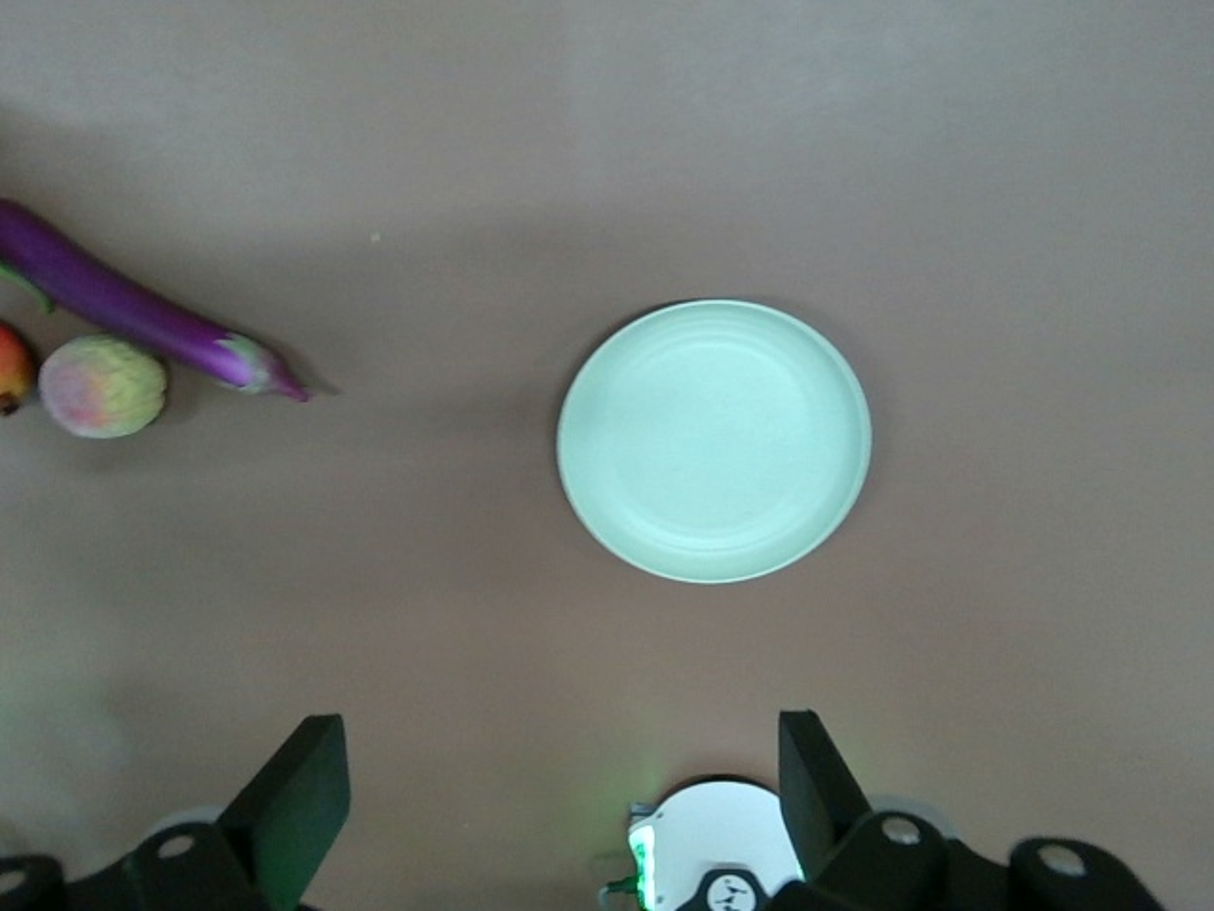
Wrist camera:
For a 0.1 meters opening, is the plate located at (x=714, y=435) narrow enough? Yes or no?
no

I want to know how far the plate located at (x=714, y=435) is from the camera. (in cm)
54.8

